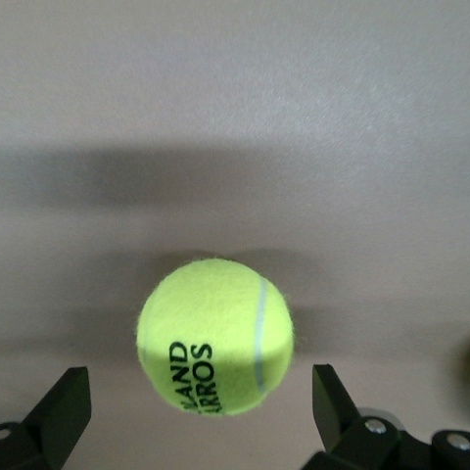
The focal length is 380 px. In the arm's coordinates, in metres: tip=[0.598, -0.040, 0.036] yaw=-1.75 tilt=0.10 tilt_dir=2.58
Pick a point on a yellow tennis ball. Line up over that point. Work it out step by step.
Yellow tennis ball: pixel (216, 332)
Going straight down, the gripper lands at: (201, 374)
Gap right in the image ≈ 0.008 m
Gap up in the image ≈ 0.028 m
Image right, in the arm's axes = (cos(yaw), sin(yaw)) = (cos(-1.75), sin(-1.75)) = (-0.178, -0.984)
Image up, in the arm's axes = (-sin(yaw), cos(yaw)) = (0.984, -0.178)
Move = gap right × image right + gap up × image up = 0.008 × (-0.178, -0.984) + 0.028 × (0.984, -0.178) = (0.026, -0.013) m
Goal = tip + move = (0.598, -0.040) + (0.026, -0.013) = (0.624, -0.053) m
Distance to move = √(0.026² + (-0.013)²) = 0.029 m
Lined up before moving (within 0.02 m)? 0.029 ≥ 0.02, so no
